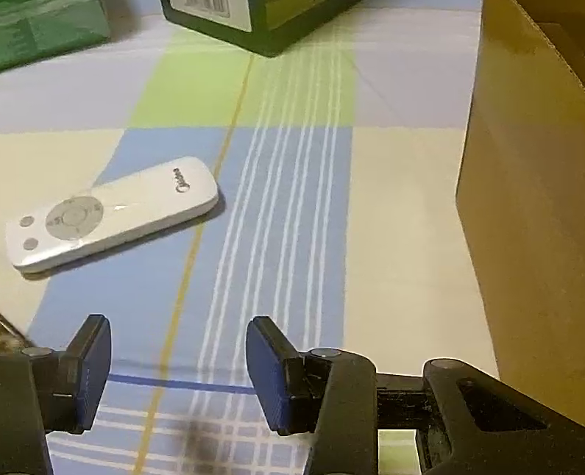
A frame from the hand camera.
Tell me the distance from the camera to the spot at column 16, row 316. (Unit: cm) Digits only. 24.4
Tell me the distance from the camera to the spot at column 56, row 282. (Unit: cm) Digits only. 25.9
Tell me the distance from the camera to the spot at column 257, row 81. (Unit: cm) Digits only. 37.2
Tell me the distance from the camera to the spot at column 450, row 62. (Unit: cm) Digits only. 38.2
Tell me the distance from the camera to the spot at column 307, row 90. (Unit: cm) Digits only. 36.3
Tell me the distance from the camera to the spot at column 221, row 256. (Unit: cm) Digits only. 27.0
